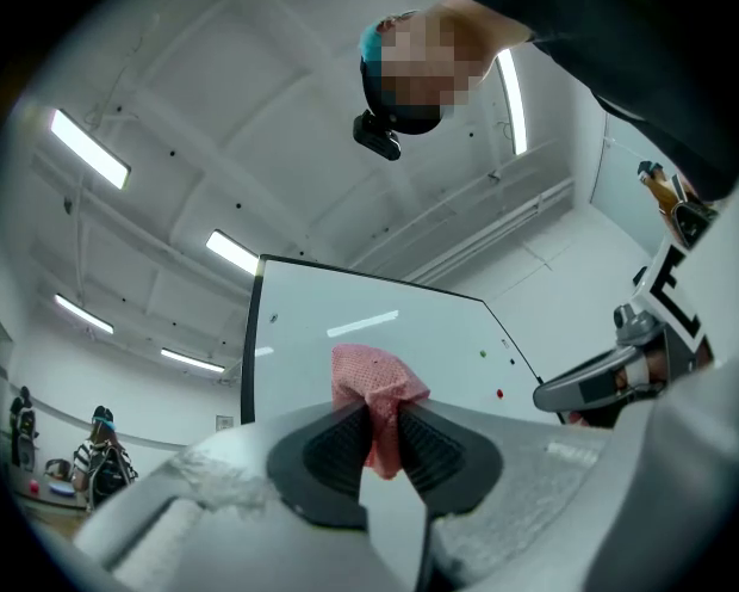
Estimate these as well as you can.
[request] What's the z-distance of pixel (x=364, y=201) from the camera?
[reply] Roughly 2.43 m
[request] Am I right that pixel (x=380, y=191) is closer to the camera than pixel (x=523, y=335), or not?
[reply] No
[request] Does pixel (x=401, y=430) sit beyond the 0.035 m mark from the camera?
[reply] Yes
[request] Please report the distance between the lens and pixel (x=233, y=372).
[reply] Roughly 3.36 m
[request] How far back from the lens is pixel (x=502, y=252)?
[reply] Roughly 2.29 m
